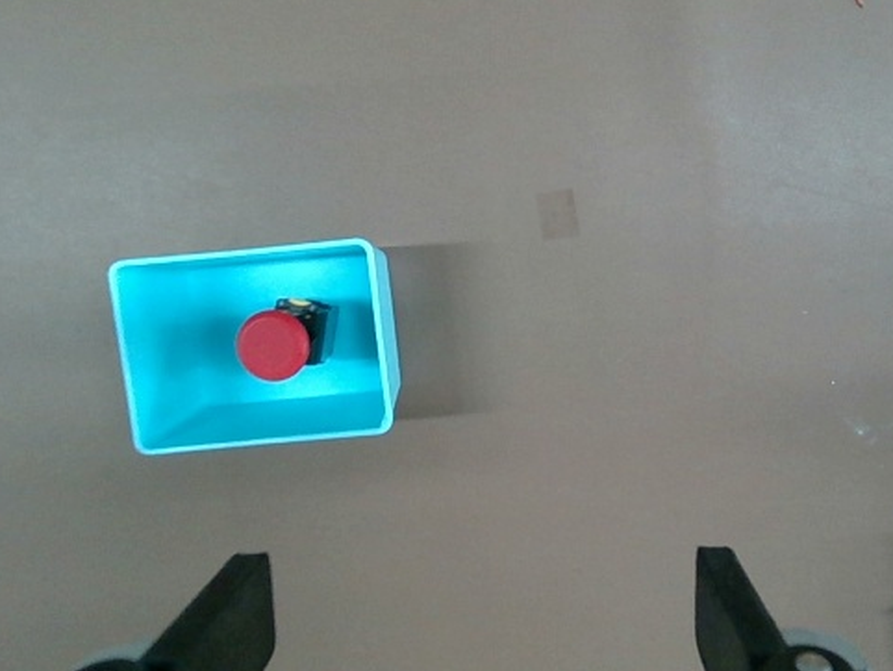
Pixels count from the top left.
Q: To have my jaws aim straight at the red button, which way in my camera view: up or down?
A: Needs to go up.
Q: Determine if the end effector, advanced 50 centimetres along its pointing direction, would still be short of the red button. Write 1 for yes and 0 for no.
A: 0
Q: left or right of the gripper, the red button?
A: Confirmed: left.
